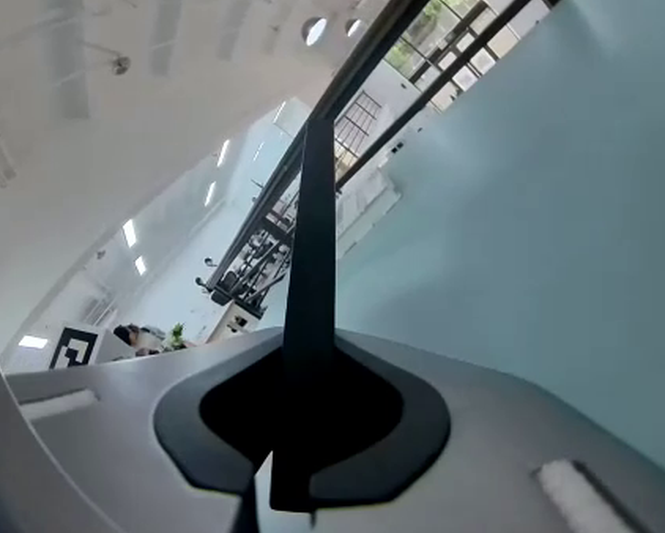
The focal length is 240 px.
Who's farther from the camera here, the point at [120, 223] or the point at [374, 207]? point at [120, 223]
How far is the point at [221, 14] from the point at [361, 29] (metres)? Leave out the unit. 3.65
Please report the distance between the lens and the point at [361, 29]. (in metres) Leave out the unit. 3.92
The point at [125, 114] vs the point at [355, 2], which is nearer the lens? point at [125, 114]
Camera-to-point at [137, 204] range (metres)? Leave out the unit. 2.10
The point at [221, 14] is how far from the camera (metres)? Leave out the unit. 2.06
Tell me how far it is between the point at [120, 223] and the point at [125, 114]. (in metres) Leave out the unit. 1.48
